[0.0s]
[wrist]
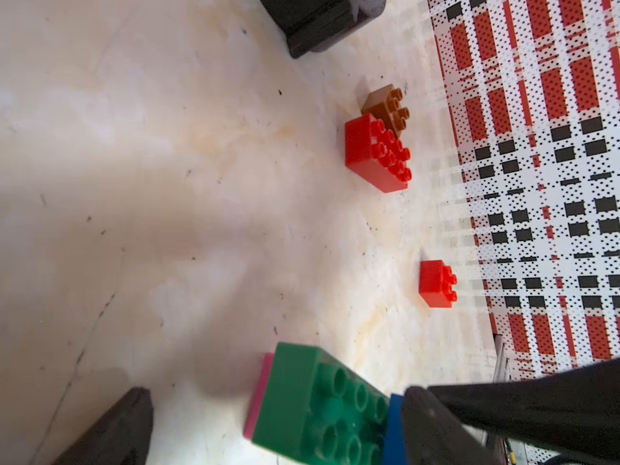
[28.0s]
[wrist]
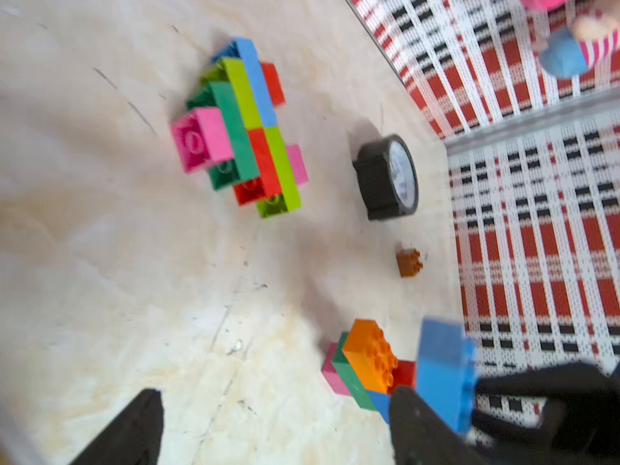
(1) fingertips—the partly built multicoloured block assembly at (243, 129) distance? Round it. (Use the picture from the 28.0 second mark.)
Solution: I estimate 17 centimetres.
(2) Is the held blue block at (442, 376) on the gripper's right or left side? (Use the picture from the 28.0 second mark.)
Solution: Pretty sure it's right.
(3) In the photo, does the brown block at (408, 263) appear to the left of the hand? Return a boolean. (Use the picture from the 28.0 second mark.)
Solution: False
